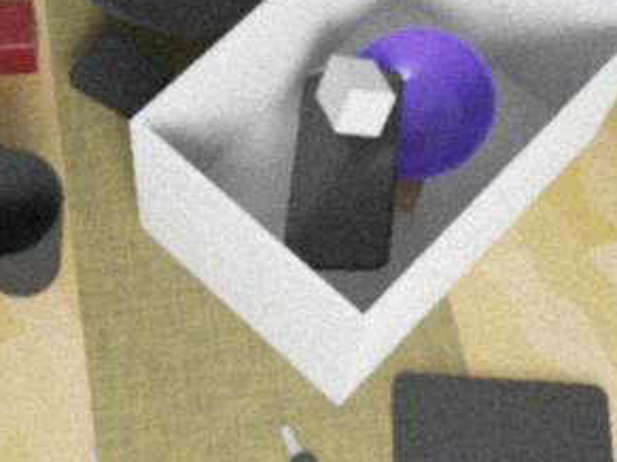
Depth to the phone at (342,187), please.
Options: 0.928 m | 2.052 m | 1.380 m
0.928 m
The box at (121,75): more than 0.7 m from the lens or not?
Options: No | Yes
Yes
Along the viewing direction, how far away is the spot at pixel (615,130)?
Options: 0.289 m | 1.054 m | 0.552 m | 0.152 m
1.054 m
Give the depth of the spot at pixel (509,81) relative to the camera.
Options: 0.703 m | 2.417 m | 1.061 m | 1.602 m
1.061 m
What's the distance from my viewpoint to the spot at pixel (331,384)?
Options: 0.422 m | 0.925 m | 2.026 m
0.925 m
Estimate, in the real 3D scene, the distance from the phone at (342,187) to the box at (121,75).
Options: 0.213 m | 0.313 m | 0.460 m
0.213 m
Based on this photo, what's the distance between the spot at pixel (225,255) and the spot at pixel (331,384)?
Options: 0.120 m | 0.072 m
0.120 m
